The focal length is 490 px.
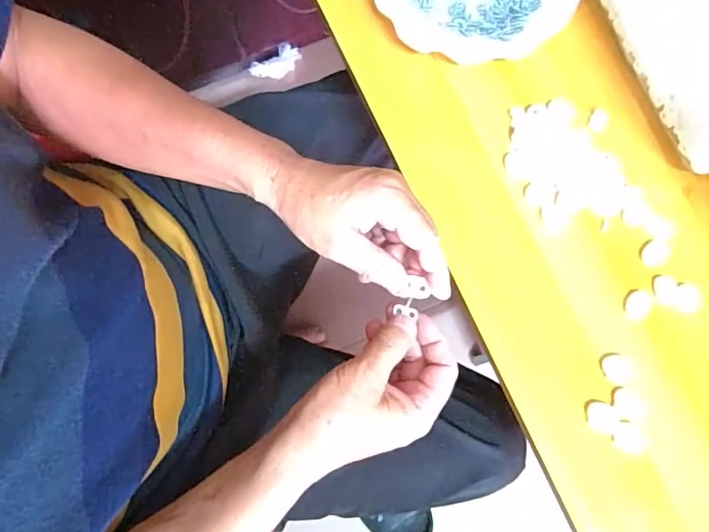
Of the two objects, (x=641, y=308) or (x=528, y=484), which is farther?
(x=528, y=484)

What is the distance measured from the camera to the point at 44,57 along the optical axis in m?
0.329

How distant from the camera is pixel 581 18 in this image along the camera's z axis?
0.429 metres

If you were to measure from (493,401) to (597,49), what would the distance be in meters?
0.336

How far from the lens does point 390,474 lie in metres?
0.443

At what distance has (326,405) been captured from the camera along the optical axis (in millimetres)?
309

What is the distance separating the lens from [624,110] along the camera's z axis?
1.404ft

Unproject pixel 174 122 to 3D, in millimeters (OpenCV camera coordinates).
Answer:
(-127, -101, 342)

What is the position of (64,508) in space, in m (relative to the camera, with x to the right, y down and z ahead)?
(-0.151, 0.127, 0.254)

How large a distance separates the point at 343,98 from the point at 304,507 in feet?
1.326

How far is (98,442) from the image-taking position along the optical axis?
282 mm

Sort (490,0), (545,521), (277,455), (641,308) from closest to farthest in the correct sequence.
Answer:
(277,455) → (641,308) → (490,0) → (545,521)

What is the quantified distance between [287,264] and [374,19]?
0.835 ft

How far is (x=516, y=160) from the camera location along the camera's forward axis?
1.378 ft

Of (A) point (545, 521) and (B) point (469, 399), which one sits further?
(A) point (545, 521)

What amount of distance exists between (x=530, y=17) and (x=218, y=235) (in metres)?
0.351

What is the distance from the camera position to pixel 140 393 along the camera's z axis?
1.055 ft

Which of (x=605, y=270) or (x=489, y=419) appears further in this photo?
(x=489, y=419)

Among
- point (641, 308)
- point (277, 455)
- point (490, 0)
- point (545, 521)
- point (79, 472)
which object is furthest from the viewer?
point (545, 521)

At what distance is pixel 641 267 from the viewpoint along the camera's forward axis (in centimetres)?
39.8

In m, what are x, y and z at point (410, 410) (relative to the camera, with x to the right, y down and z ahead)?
(0.036, 0.095, 0.322)

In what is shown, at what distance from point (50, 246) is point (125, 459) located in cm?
13.8

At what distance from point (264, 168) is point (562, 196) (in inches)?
9.67
